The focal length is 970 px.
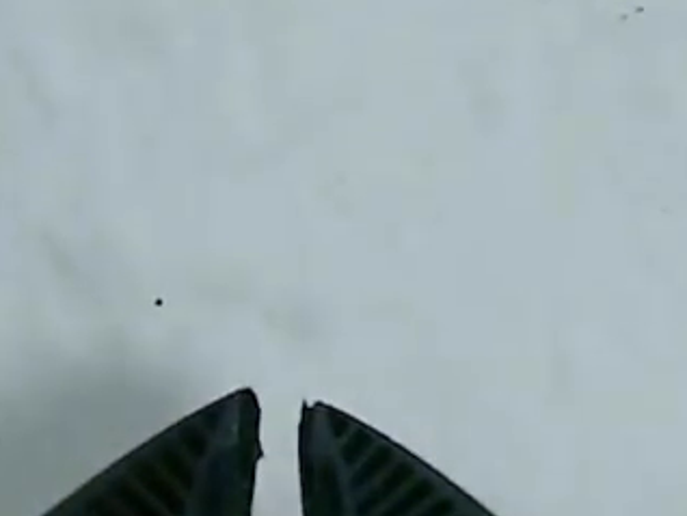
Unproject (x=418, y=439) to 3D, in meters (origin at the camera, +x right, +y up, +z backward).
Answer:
(0.013, -0.031, -0.163)

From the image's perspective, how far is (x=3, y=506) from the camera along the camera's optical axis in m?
0.16

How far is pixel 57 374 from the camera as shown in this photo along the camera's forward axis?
0.16m

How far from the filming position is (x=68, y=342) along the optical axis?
0.528 feet

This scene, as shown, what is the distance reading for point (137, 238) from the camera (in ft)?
0.53

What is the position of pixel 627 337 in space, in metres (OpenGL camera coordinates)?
(0.048, -0.014, -0.166)

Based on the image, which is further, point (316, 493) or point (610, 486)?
point (610, 486)

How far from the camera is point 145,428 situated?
16.1 cm

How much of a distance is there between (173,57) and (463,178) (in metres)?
0.05

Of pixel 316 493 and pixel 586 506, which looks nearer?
pixel 316 493

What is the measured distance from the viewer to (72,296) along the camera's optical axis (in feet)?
0.53

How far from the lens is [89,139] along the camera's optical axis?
0.16 metres

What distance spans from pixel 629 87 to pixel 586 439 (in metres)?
0.06

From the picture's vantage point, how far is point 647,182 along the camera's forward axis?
0.17m

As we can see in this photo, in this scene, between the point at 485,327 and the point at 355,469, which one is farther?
the point at 485,327

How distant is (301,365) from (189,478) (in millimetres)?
49

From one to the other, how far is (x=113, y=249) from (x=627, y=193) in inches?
3.45

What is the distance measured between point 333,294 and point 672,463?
0.210 feet

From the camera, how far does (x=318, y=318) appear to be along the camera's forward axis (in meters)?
0.16

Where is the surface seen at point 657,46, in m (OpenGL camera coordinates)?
(0.054, 0.036, -0.170)

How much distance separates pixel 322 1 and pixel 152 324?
6.2 centimetres
